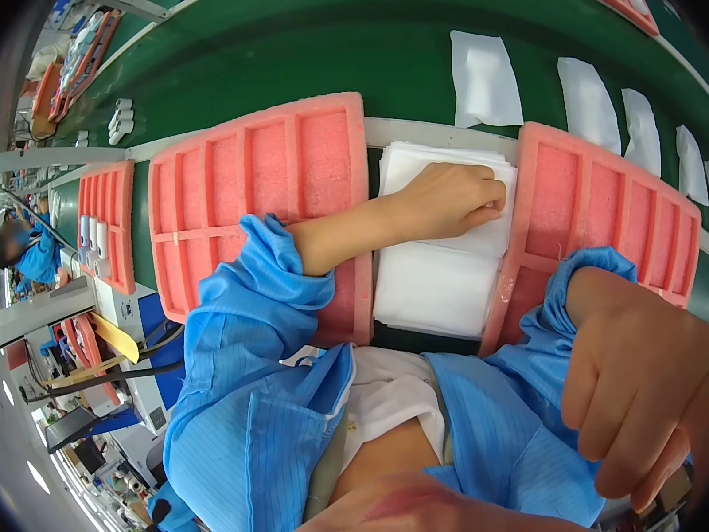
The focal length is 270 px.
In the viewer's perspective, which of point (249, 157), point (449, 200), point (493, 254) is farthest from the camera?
point (249, 157)

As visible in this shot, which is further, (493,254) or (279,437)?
(493,254)

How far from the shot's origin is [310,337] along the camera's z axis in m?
0.345

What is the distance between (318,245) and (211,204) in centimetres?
22.3

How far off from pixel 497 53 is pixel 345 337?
42.5 cm

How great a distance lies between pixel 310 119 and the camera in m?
0.317

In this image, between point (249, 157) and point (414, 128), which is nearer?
point (414, 128)

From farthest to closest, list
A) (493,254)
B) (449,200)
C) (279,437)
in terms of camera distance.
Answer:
(493,254), (449,200), (279,437)

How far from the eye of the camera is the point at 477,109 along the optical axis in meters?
0.265

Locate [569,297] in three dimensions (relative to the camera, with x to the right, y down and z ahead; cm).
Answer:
(20.6, 3.0, 19.8)

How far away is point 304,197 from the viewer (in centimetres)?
34.1

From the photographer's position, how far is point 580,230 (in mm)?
244

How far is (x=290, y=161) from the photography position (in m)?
0.320

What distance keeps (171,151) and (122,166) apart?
0.666 feet

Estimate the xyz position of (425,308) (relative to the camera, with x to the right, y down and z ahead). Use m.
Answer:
(0.089, 0.053, 0.333)

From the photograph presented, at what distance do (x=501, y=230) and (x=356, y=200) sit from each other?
17.8 centimetres

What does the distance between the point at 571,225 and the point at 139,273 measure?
880 millimetres

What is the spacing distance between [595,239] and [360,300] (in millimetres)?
332

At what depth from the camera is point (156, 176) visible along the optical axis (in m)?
0.400

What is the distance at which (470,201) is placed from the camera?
228 millimetres

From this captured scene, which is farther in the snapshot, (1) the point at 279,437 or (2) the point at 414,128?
(2) the point at 414,128

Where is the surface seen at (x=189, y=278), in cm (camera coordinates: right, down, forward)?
(-30.0, 2.2, 42.6)

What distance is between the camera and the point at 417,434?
203 mm
